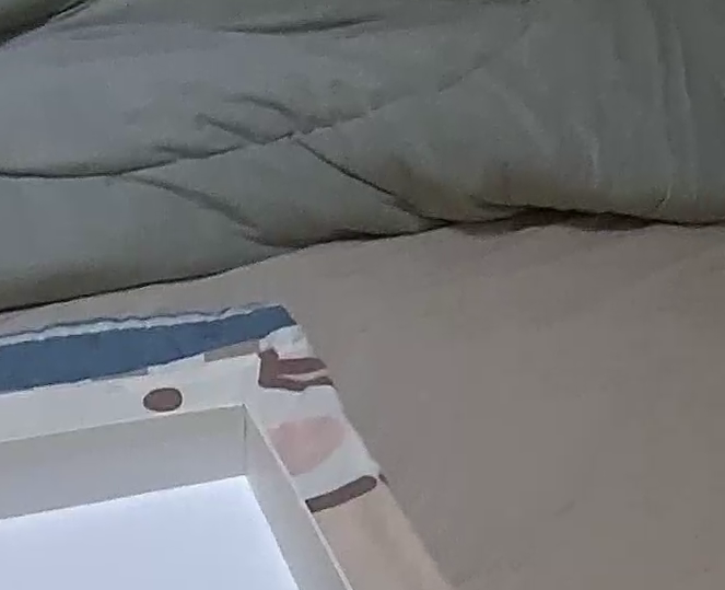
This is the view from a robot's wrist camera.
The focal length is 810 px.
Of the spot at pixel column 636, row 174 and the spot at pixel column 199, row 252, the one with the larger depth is the spot at pixel column 636, row 174.
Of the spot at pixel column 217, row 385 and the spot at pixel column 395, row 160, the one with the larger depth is the spot at pixel column 395, row 160.
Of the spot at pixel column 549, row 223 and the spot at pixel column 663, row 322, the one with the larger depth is the spot at pixel column 549, row 223.
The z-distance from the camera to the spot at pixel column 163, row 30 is 0.89 meters.
